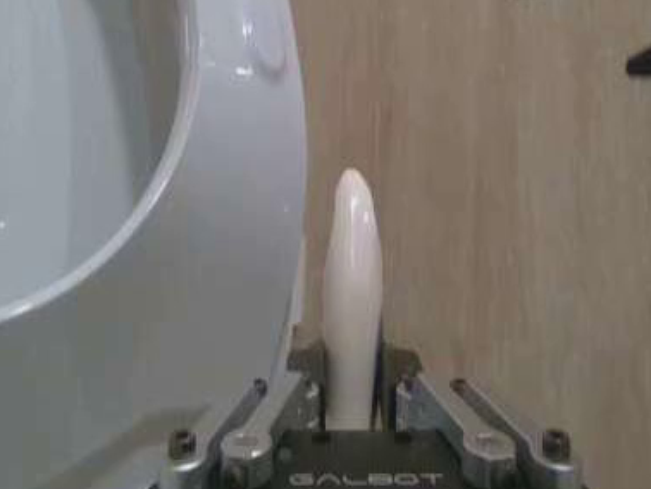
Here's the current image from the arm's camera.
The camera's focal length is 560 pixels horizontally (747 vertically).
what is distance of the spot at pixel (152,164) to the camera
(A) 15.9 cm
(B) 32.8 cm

(B) 32.8 cm

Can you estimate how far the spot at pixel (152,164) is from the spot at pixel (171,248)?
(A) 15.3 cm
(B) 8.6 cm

(B) 8.6 cm

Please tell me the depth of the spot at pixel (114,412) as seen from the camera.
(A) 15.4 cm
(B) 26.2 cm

(B) 26.2 cm

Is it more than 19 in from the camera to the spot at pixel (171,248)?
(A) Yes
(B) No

(B) No

